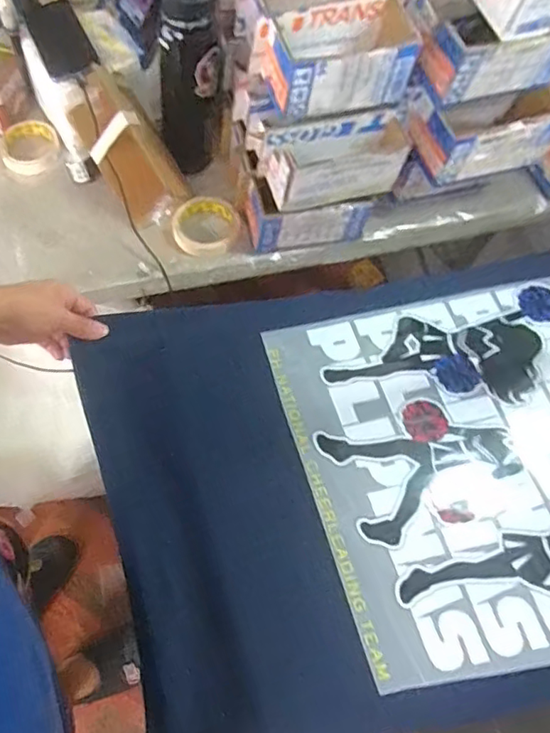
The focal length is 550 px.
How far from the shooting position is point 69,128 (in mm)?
832

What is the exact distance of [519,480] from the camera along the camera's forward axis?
0.581 m

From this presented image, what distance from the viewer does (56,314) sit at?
53.1cm

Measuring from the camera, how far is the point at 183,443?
0.583 meters

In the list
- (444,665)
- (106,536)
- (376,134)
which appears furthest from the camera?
(106,536)

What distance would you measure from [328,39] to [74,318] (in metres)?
0.485

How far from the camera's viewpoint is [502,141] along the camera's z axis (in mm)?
801

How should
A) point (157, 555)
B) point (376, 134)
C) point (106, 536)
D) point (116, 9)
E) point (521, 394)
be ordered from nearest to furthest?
point (157, 555), point (521, 394), point (376, 134), point (116, 9), point (106, 536)

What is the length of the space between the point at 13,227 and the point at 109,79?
0.250 m

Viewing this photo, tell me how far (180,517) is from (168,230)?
45.4 cm

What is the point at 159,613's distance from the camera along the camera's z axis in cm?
53.0

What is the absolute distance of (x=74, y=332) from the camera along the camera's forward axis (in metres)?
0.551

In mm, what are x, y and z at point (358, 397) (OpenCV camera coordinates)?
(73, 36, 597)

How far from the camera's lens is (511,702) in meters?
0.493

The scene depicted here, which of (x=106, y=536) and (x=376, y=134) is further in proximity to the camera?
(x=106, y=536)

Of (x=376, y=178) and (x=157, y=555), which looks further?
(x=376, y=178)

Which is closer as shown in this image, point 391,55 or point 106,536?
point 391,55

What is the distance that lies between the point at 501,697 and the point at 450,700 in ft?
0.142

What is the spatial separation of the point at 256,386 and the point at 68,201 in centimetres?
47.3

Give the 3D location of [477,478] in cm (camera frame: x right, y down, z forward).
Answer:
(18.0, 11.2, 57.5)

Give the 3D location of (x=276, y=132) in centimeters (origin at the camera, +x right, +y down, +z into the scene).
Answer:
(-1.5, -28.3, 72.4)

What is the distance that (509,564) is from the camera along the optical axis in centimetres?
54.0

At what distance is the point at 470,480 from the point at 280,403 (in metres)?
0.192
